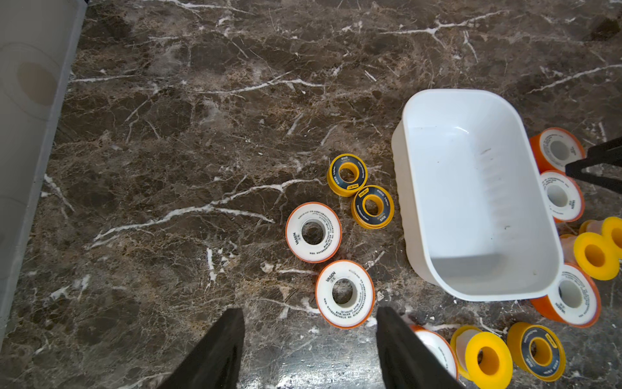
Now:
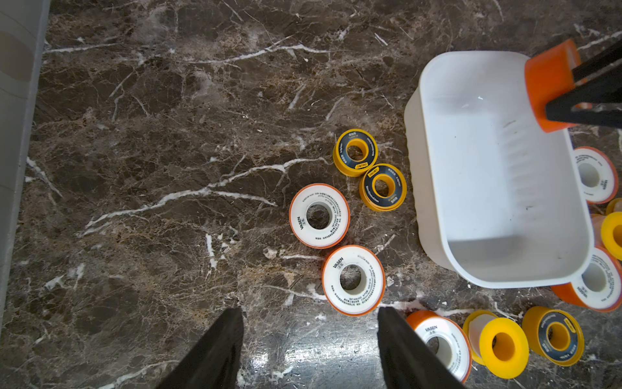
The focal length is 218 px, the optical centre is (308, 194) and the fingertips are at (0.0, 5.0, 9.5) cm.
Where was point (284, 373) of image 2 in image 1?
[278, 387]
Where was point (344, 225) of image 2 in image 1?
[337, 241]
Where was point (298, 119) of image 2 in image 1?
[295, 144]
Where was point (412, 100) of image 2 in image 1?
[398, 128]
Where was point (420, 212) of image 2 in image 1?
[407, 230]
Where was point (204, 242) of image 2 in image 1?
[205, 256]
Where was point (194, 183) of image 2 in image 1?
[198, 200]
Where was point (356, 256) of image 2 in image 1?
[347, 270]
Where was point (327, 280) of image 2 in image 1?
[320, 293]
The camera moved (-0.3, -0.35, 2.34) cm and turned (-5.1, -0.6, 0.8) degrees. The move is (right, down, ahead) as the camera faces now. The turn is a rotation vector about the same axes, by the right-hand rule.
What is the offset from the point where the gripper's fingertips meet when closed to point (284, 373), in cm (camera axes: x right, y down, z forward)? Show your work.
Match in image 1: (278, 387)
Lens distortion: small
Corrected for the turn = (278, 387) rotated by (5.1, 0.6, -0.8) degrees = (285, 355)
Shift in y = 355 - 373 = -18 px
Pixels from centre = 355 - 194 = 161 px
Depth = (focal length · move down - pixels from centre · move ahead) / shift = (218 · (-0.35) - 161 · 2.34) / (-18) = (-76.3 - 376.74) / (-18) = -453.04 / (-18) = 25.2 cm
Right of the camera ≈ -2.7 cm
Down from the camera ≈ 19.5 cm
Offset = (right, down, depth) - fingertips = (-2.7, 19.5, 25.2) - (0.0, 5.0, 9.5) = (-2.7, 14.5, 15.7) cm
Would the fingertips close on that exact spot? no
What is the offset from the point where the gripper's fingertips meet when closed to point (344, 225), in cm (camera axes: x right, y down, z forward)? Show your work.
Match in image 1: (337, 241)
Lens distortion: small
Corrected for the turn = (337, 241) rotated by (5.1, 0.6, -0.8) degrees = (339, 221)
Shift in x = 339 - 344 = -5 px, too small to triangulate
Depth by eye ≈ 25.6 cm
Right of the camera ≈ 4.3 cm
Down from the camera ≈ 3.4 cm
Offset = (right, down, depth) - fingertips = (4.3, 3.4, 25.6) - (0.0, 5.0, 9.5) = (4.3, -1.6, 16.1) cm
Would the fingertips close on that exact spot? no
